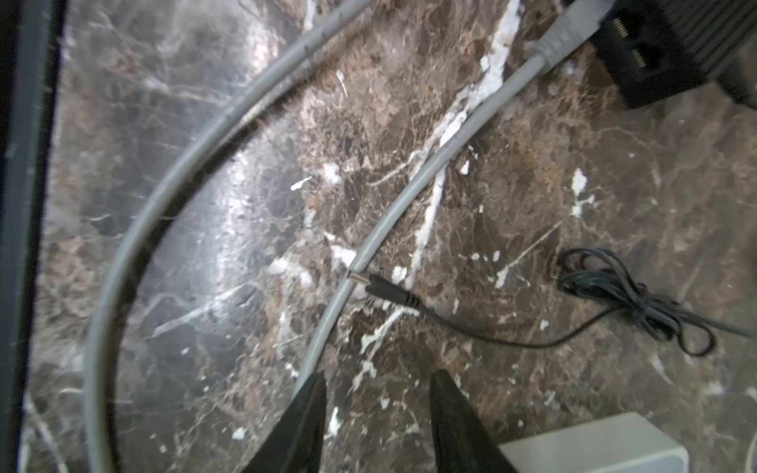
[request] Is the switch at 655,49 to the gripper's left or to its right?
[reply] right
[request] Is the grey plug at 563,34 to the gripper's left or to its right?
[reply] right
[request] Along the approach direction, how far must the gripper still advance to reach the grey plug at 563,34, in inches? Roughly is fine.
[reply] 2 in
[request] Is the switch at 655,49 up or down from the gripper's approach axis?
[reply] up
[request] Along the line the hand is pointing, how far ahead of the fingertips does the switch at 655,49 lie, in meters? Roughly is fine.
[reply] 0.06 m
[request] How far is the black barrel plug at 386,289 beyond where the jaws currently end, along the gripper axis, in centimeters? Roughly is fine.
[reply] 4 cm
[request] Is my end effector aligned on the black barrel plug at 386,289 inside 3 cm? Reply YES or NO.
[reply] YES
